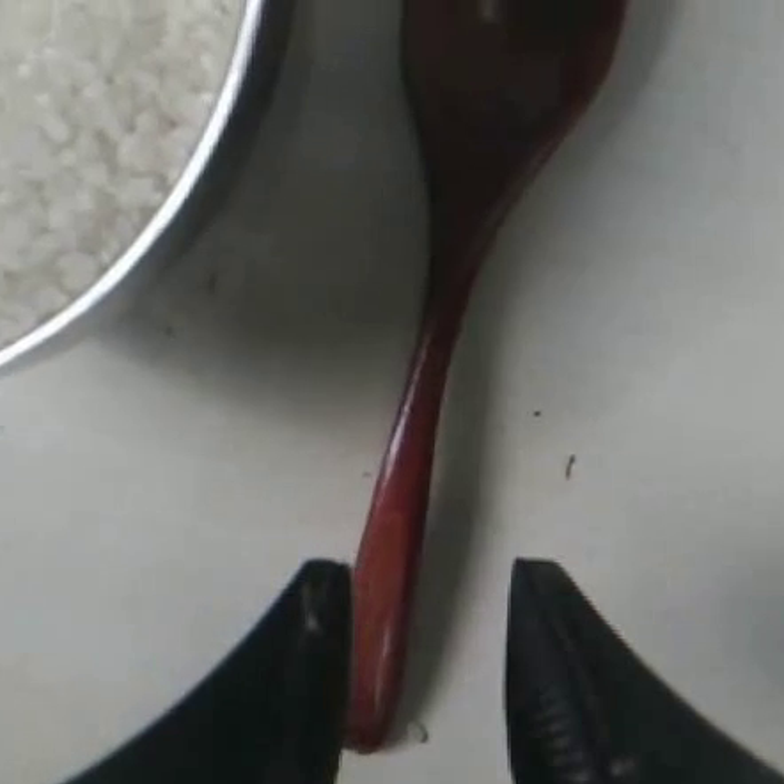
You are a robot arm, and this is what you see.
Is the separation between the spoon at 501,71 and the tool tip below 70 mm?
No.

